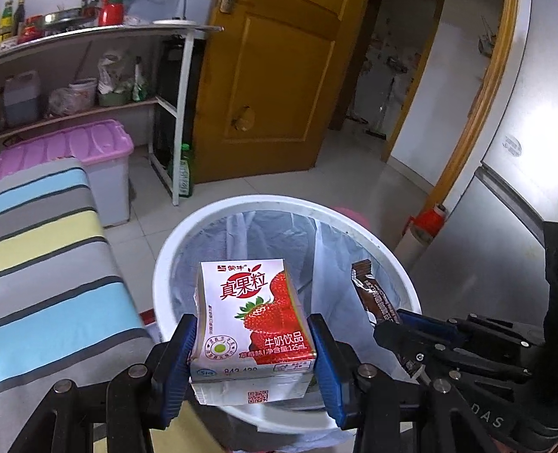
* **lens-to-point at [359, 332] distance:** 10.8 inches
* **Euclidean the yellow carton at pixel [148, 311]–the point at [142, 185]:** not in frame
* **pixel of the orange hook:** no orange hook in this image
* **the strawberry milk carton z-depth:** 4.4 inches
